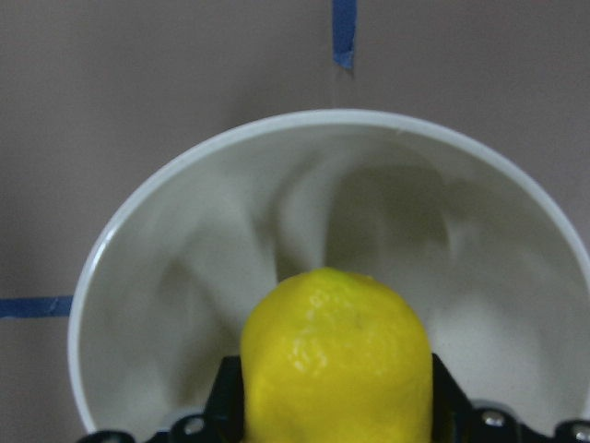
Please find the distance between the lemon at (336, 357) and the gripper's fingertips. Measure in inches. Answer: 1.3
